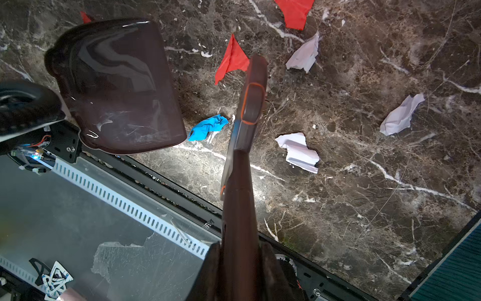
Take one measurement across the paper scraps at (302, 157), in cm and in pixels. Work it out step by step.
Actual size ≈ 8.2 cm
Edges: (285, 134), (313, 172)
Size in the image = √((313 - 285)² + (172 - 134)²) = 47 px
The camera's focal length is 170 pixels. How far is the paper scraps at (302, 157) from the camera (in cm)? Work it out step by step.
Distance from the camera = focal length × actual size / size in the image = 170 × 8.2 / 47 = 29.7 cm
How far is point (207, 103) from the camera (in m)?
0.326
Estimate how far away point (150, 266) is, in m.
0.418
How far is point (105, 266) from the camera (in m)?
0.440
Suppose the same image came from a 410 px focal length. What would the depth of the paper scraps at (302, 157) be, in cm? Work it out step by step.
Distance from the camera = focal length × actual size / size in the image = 410 × 8.2 / 47 = 71.5 cm
